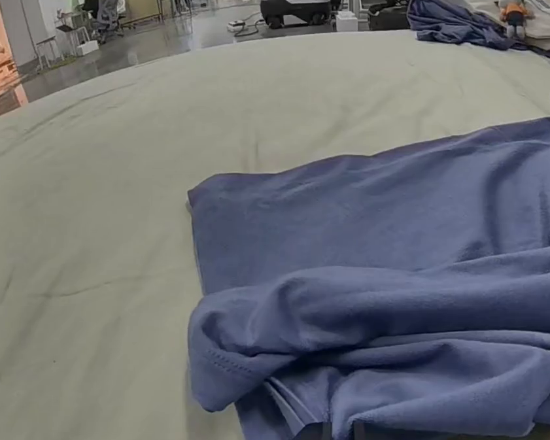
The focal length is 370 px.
[request] Pixel 65,111 vs pixel 490,405: is the first one farther from the camera? Answer yes or no.
[reply] Yes
[request] Camera distance of pixel 278,23?
[reply] Roughly 361.5 centimetres.
[request] What's the distance between pixel 254,114 and pixel 278,23?
[reply] Around 372.9 centimetres.
[request] Answer this for the image: pixel 399,360 closer to the camera than pixel 184,174? Answer yes or no.
[reply] Yes
[request] Which is nearer in depth, pixel 254,114 or pixel 338,259?
[reply] Pixel 338,259 sits closer.
[request] How far does pixel 399,360 sit from pixel 338,259?
[reply] Roughly 8.7 centimetres in a straight line.
